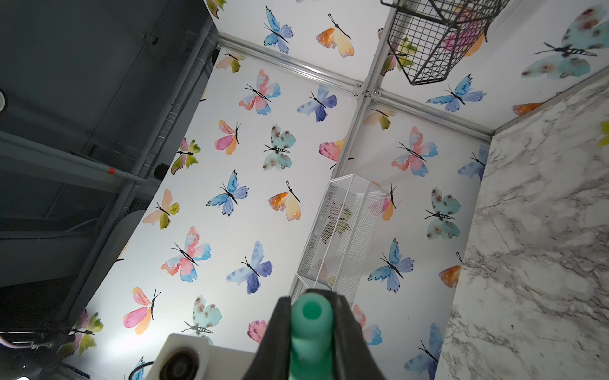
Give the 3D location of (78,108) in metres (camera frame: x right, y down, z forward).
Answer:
(-2.057, -0.680, 1.921)

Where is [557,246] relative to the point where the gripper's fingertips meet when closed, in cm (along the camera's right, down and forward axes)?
(42.1, 4.0, 26.1)

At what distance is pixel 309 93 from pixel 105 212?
7.481 feet

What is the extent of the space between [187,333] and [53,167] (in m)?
1.522

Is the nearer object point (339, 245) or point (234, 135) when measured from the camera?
point (339, 245)

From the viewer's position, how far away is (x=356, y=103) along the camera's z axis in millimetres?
706

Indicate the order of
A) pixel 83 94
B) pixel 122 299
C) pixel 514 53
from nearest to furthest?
1. pixel 514 53
2. pixel 122 299
3. pixel 83 94

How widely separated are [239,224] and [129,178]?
6.133ft

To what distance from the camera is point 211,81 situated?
0.744 metres

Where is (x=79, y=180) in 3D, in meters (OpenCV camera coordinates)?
(-1.612, -0.058, 1.509)

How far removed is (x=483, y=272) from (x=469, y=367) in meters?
0.184

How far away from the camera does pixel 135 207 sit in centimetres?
216.9

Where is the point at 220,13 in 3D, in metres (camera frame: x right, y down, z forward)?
(-0.260, -0.499, 0.646)

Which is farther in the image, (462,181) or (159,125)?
(159,125)

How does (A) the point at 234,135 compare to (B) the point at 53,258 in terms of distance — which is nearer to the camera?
(A) the point at 234,135

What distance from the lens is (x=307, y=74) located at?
2.331 feet

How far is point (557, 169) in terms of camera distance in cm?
39.8

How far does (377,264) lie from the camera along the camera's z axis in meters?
0.631

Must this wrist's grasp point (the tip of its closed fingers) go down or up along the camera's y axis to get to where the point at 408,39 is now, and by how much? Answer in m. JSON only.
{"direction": "up", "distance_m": 0.373}

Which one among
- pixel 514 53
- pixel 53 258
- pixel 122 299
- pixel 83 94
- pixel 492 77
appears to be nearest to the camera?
pixel 514 53

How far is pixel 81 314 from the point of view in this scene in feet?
1.955

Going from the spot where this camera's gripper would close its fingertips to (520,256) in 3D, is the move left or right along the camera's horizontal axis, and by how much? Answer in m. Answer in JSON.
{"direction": "right", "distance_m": 0.414}

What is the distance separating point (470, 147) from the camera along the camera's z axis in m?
0.666

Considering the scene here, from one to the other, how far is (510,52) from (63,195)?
9.421 ft

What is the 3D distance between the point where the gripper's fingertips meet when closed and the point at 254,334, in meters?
0.619

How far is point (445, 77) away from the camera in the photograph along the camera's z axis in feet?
1.273

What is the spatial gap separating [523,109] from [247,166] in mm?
769
